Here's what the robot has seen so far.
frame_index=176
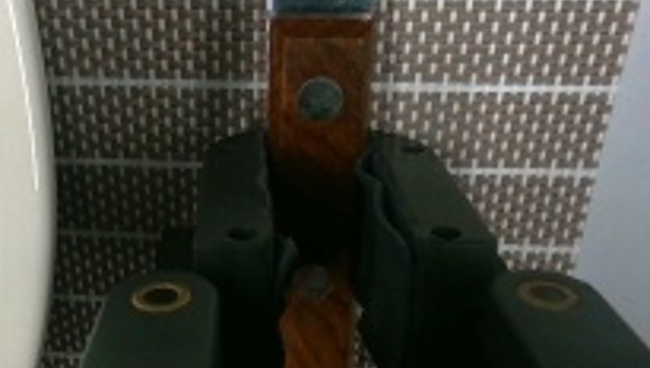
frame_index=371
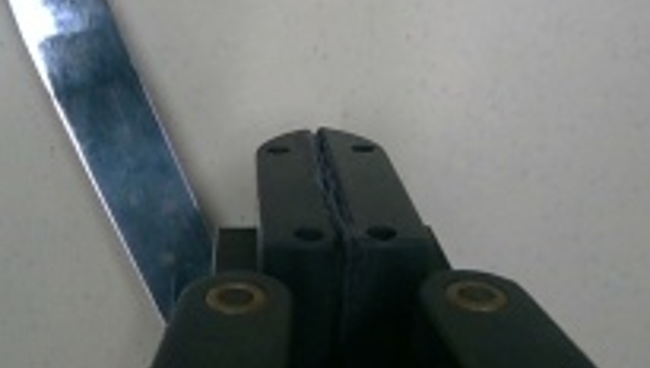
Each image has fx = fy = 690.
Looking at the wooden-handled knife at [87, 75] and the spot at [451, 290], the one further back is the wooden-handled knife at [87, 75].
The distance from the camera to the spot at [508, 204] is 12 centimetres.
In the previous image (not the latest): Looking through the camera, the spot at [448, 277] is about 8 centimetres away.
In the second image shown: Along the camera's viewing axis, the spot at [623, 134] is 12 centimetres out.
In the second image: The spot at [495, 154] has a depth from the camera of 12 centimetres.
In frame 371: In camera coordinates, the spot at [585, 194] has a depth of 12 centimetres.
